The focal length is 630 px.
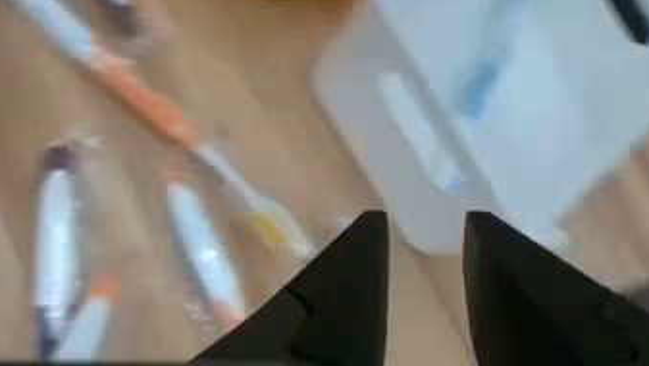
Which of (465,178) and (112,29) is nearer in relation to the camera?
(465,178)

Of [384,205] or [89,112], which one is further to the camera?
[384,205]

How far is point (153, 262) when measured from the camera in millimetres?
255

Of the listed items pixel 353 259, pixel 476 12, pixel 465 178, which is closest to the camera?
pixel 353 259

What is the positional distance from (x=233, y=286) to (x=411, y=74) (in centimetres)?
11.2

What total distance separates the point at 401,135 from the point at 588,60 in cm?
18.2

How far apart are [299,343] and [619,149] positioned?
31.0cm

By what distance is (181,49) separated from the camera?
284mm

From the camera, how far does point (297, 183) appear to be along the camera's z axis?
0.963 ft

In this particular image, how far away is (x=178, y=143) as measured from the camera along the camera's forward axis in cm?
27.2

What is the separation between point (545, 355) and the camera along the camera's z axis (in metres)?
0.069

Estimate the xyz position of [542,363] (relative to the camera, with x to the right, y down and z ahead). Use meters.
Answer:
(0.025, 0.020, 0.071)

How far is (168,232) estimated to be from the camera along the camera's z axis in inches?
10.24

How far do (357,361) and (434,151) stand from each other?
19.9cm

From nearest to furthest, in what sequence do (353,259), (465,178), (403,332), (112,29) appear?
(353,259), (465,178), (112,29), (403,332)

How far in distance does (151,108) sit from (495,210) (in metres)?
0.148

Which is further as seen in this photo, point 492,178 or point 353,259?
point 492,178

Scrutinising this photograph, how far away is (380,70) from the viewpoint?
26.0cm

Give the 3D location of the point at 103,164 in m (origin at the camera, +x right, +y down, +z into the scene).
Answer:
(-0.088, -0.008, 0.255)

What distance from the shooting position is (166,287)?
255 millimetres

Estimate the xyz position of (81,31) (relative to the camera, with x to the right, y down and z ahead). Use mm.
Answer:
(-99, -62, 258)

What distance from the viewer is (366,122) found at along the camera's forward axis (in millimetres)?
287

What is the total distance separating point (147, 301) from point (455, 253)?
15.5cm
